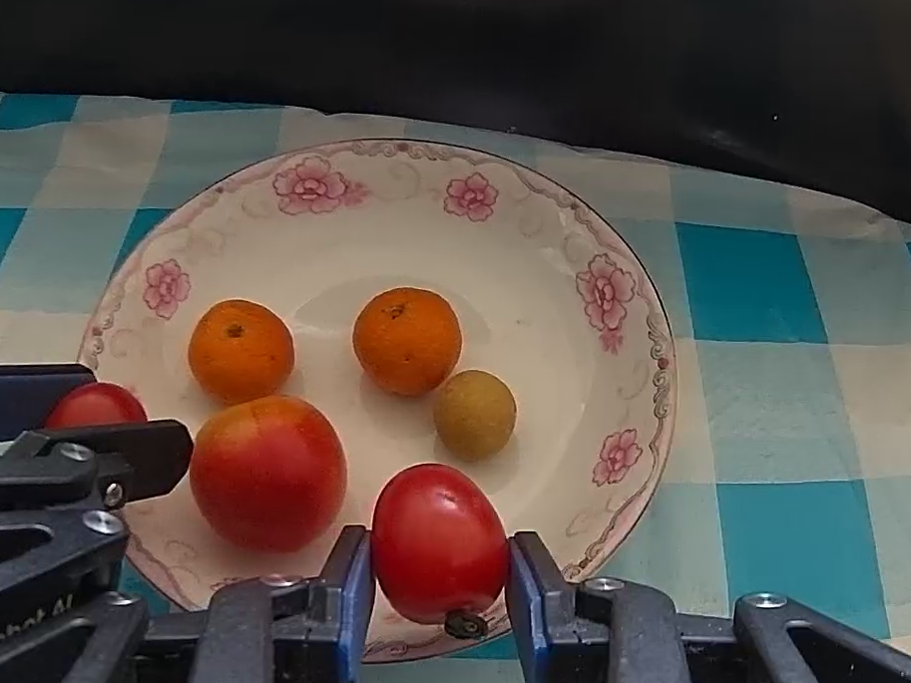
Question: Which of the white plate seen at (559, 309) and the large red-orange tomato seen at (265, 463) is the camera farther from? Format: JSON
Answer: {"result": "white plate"}

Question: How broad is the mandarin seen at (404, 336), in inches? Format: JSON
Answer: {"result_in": 1.3}

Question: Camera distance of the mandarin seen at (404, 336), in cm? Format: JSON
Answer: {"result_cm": 22.0}

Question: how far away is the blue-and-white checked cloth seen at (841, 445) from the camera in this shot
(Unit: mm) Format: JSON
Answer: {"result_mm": 228}

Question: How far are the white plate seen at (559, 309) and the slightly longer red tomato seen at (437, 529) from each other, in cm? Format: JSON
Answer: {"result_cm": 13.1}

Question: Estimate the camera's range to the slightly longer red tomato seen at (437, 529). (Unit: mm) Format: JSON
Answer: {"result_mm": 133}

